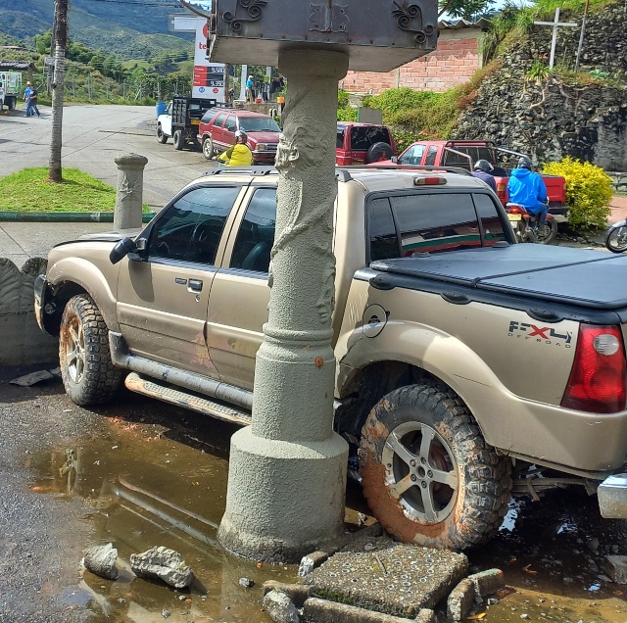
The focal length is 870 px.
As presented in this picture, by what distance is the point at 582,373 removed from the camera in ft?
13.0

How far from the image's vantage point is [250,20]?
4191mm

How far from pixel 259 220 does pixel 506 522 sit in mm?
2416

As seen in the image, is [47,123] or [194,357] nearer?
[194,357]

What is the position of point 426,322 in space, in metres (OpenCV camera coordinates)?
(0.59, 0.06, 4.55)

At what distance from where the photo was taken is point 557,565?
468cm

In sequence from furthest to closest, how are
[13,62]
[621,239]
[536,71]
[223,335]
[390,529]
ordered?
[13,62] → [536,71] → [621,239] → [223,335] → [390,529]

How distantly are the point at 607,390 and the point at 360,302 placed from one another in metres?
1.49

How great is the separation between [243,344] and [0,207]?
12.0m

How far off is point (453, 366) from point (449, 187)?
1.77 m

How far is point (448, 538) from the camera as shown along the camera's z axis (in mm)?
4449

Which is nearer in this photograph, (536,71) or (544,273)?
(544,273)

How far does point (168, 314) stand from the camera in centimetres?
603

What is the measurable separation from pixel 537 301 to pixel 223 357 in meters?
2.24

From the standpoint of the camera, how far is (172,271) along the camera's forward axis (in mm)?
6000

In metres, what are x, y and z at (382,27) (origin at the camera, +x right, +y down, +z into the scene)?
(0.34, -1.39, 4.27)

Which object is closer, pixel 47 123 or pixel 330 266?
pixel 330 266

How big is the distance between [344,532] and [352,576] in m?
0.62

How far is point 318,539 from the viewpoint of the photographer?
4582 millimetres

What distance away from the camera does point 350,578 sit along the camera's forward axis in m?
4.11

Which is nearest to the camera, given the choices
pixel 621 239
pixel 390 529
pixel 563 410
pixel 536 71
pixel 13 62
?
pixel 563 410

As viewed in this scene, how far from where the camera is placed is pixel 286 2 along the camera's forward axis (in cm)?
421

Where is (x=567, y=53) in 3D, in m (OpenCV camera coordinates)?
(7.39, -7.50, 25.36)
